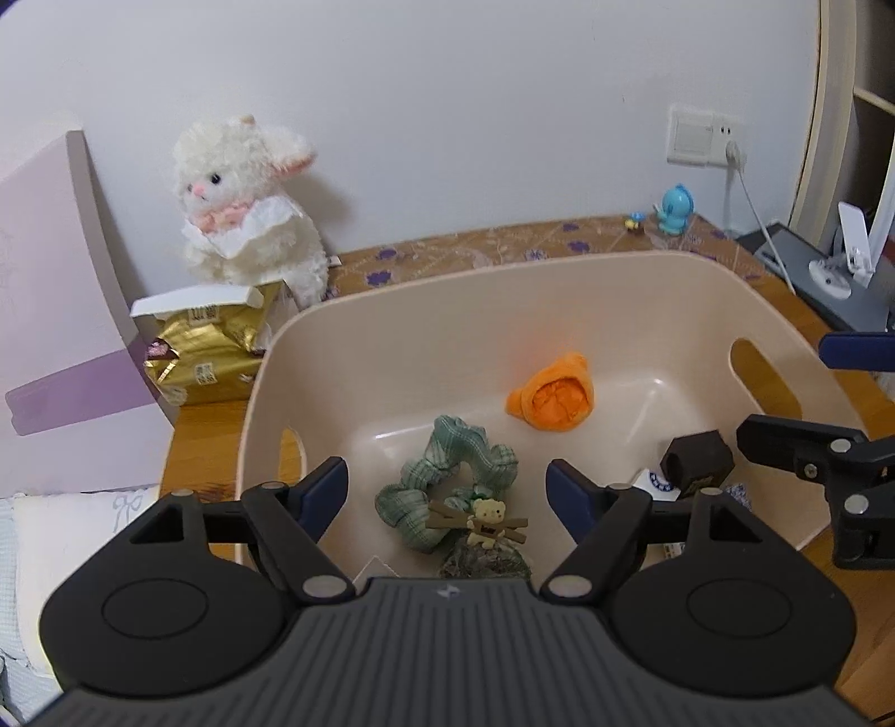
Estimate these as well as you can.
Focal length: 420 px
Q1. To grasp the orange cloth, what opening width is needed? Say it as you would aloud.
A1. Five centimetres

Q2. If I drew a straight line from the orange cloth seen at (x=554, y=400) to the beige bin seen at (x=358, y=374), how long would it be? Say it as you would aloud.
A2. Fourteen centimetres

Q3. Can you see whether the white plush rabbit or the beige bin is farther from the camera?
A3. The white plush rabbit

